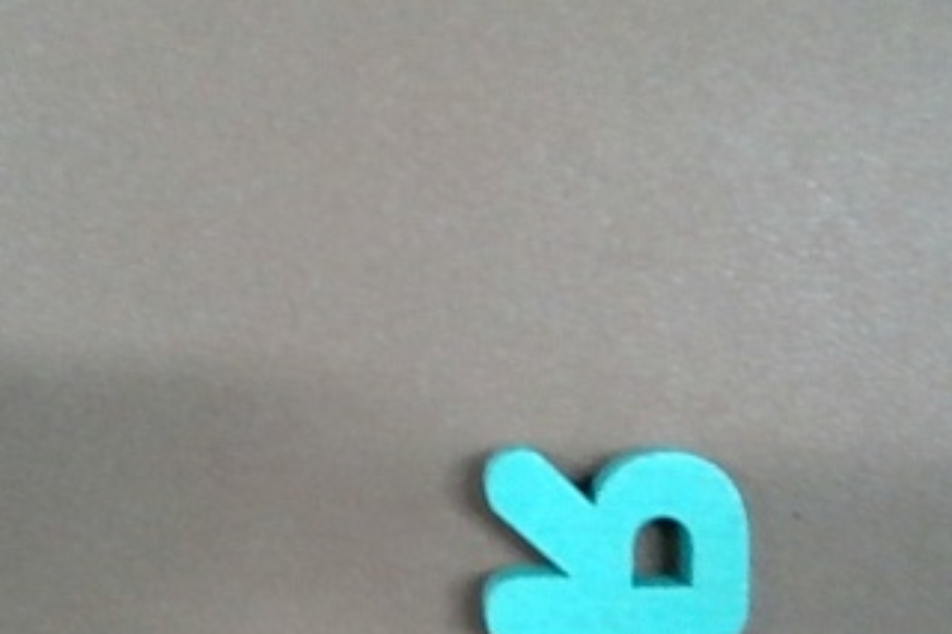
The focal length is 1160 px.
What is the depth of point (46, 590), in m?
0.148
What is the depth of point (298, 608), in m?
0.150
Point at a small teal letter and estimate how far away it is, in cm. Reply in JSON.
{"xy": [590, 602], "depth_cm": 14.4}
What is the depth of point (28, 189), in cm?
14.6
